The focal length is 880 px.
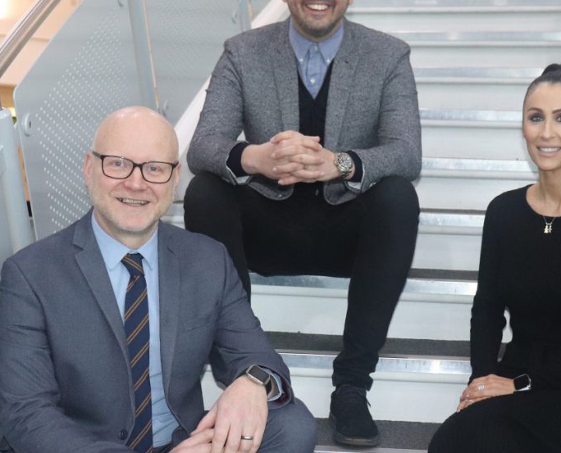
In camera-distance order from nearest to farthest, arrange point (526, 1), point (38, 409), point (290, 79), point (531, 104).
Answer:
point (38, 409)
point (531, 104)
point (290, 79)
point (526, 1)

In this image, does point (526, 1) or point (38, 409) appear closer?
point (38, 409)

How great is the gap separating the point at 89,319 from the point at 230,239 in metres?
0.56

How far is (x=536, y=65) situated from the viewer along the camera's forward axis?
3630 millimetres

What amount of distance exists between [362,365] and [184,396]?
488 millimetres

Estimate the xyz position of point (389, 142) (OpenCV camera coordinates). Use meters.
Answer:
(0.30, -0.23, 2.41)

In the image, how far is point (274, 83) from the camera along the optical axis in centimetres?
254

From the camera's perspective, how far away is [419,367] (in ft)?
7.32

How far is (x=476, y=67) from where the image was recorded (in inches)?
138

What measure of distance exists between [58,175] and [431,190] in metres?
1.34

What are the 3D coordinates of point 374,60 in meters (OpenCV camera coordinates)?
(0.27, -0.48, 2.52)

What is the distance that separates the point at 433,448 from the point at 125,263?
2.46 ft

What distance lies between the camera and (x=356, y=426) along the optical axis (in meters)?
2.05

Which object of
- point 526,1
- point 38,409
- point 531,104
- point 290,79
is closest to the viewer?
point 38,409

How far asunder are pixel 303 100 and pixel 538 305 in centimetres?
96

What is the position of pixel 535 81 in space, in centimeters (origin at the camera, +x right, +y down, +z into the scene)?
(60, -34, 205)

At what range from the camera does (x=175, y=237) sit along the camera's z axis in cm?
191

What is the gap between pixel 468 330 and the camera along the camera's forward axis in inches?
100

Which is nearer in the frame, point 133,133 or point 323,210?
point 133,133

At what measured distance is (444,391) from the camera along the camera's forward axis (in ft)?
7.39

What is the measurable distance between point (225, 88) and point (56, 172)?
1.80ft

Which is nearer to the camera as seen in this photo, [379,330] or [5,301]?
[5,301]

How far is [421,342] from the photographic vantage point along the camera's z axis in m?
2.52
